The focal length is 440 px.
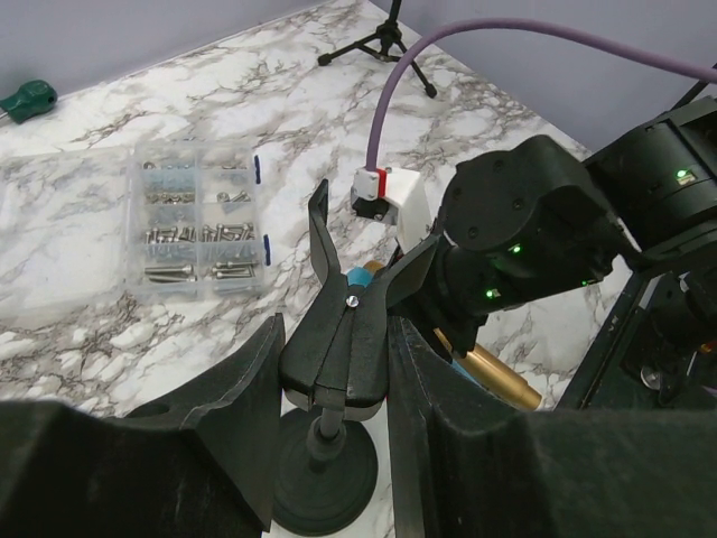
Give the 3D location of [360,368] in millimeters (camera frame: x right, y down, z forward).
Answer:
(0, 26, 121)

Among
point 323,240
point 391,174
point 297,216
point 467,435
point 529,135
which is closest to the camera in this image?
point 467,435

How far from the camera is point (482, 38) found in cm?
79.8

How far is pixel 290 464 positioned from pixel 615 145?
1.128 feet

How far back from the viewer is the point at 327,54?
71.6 cm

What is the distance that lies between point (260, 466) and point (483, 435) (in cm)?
7.1

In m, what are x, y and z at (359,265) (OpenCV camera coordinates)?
(-0.003, -0.011, 0.525)

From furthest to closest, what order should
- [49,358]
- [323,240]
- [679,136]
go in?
1. [49,358]
2. [679,136]
3. [323,240]

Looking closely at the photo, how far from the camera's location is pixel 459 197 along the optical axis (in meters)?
0.245

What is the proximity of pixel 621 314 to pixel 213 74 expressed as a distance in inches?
26.33

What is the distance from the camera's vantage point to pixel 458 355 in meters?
0.340

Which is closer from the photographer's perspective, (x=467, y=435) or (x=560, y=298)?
(x=467, y=435)

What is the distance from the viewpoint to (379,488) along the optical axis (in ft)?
1.315

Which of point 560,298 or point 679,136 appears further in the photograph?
point 560,298

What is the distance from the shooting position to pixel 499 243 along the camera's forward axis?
222 millimetres

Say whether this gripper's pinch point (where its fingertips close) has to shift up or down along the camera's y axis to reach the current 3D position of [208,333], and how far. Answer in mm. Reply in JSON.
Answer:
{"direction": "down", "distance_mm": 41}

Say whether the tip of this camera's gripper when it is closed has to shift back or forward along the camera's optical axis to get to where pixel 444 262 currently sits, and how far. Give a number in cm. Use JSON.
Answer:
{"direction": "forward", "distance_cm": 17.5}

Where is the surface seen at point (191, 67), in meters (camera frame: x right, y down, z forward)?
(-0.255, -0.309, 0.650)

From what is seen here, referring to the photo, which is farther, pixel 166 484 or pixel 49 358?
pixel 49 358

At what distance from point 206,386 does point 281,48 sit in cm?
75.4

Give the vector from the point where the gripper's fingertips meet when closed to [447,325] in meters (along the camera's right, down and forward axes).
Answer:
(0.070, 0.019, 0.176)

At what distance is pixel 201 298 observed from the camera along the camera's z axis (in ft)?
1.510

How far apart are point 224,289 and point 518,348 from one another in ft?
1.108

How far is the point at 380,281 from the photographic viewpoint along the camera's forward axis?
153mm

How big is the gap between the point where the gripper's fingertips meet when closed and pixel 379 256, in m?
0.392

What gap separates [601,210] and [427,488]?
21.3 cm

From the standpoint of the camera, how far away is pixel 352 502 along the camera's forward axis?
1.232ft
